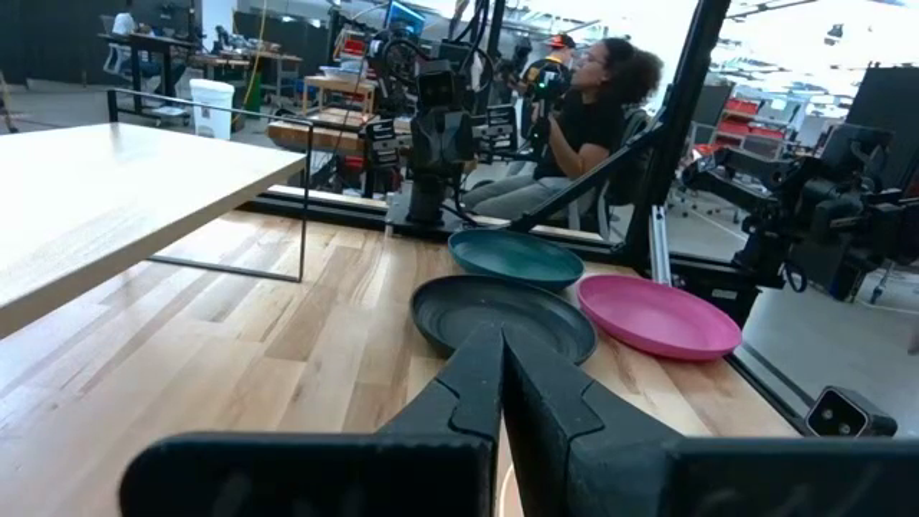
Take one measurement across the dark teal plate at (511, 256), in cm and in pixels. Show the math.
Physical size ≈ 20.0 cm
Edges: (448, 242), (584, 272)
Apparent size = √((584 − 448)² + (272 − 242)²) = 139 px
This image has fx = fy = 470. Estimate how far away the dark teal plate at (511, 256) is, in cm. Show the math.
Distance from the camera = focal length × physical size ÷ apparent size = 470 × 20.0 ÷ 139 = 67.6 cm
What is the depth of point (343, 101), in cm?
216.8
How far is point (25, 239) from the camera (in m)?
0.210
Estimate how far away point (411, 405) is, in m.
0.066
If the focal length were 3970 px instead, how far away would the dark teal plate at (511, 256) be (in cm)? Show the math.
Distance from the camera = focal length × physical size ÷ apparent size = 3970 × 20.0 ÷ 139 = 571.2 cm
